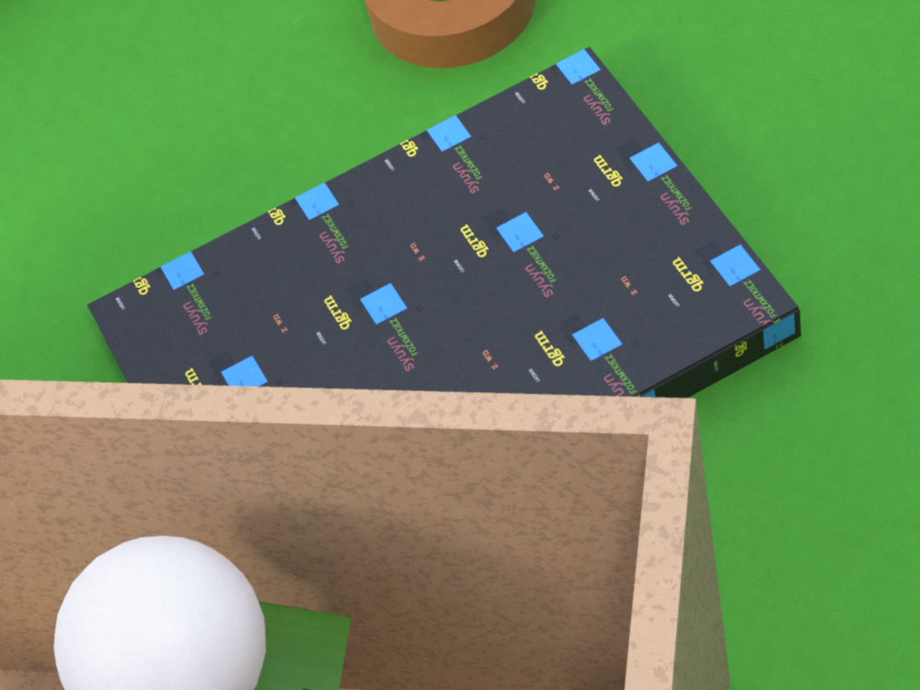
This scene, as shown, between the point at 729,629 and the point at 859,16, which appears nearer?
the point at 729,629

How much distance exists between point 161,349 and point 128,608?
230mm

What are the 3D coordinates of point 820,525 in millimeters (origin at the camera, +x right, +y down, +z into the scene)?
(120, 60, 727)

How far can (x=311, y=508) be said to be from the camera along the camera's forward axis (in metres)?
0.615

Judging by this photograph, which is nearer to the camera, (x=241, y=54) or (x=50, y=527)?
(x=50, y=527)

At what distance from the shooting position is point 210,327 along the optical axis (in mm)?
789

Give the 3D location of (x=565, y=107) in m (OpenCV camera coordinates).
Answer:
(0.039, -0.089, 0.821)

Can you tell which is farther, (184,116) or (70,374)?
(184,116)

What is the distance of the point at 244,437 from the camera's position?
1.921 feet

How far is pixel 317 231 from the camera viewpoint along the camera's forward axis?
0.806m

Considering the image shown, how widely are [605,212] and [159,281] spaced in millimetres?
165

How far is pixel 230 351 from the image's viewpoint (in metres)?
0.782

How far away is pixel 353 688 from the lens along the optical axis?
71.6cm

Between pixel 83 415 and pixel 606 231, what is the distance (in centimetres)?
25.7

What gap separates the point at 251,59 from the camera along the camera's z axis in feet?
2.894

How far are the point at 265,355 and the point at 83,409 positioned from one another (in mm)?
193

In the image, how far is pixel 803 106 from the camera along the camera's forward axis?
826 millimetres
